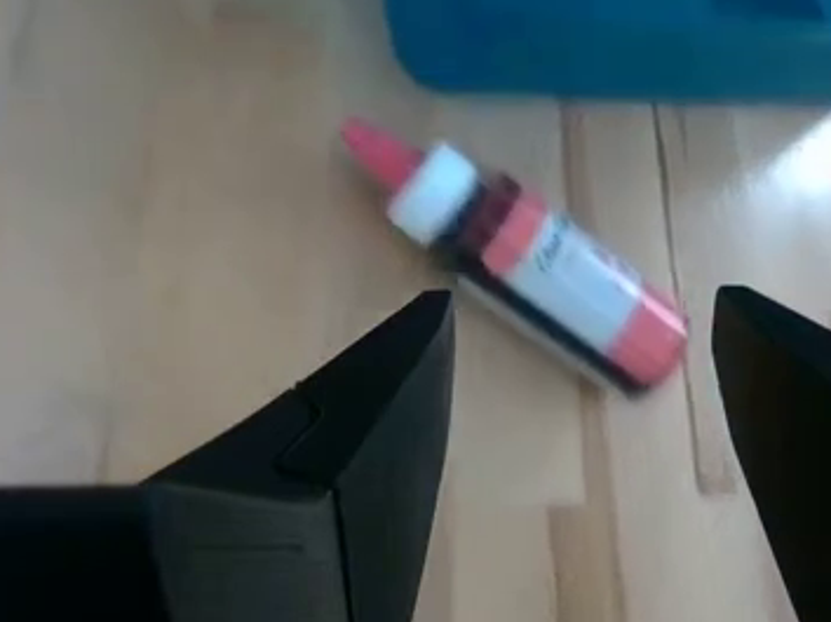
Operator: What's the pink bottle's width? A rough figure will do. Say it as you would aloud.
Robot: Three centimetres
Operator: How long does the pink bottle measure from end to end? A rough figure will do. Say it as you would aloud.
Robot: Twelve centimetres
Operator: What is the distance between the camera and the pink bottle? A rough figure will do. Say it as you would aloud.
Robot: Twenty-one centimetres
